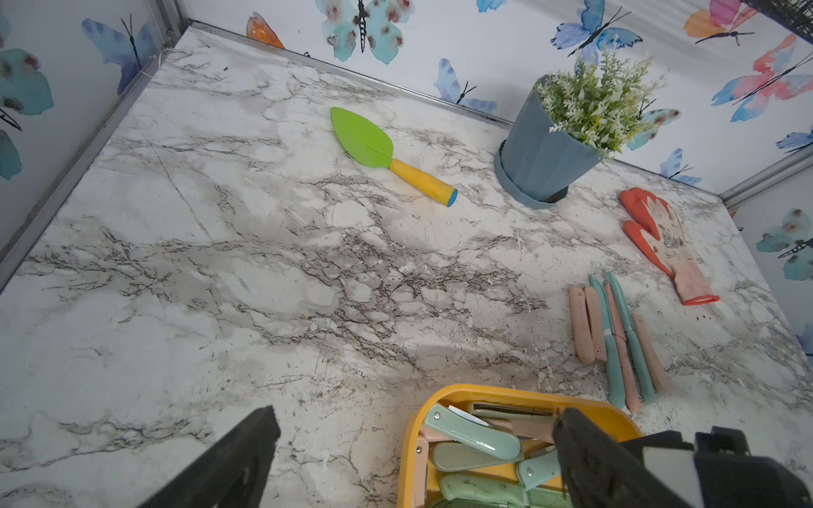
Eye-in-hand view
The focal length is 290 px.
Would moving the gripper 80 mm in its pointing direction leave it still before the shallow yellow-orange tub at (x=515, y=397)?
Answer: yes
How far do I shift left or right to line up with the shallow yellow-orange tub at (x=515, y=397)? Tell me briefly.
Answer: It's 94 mm to the right.
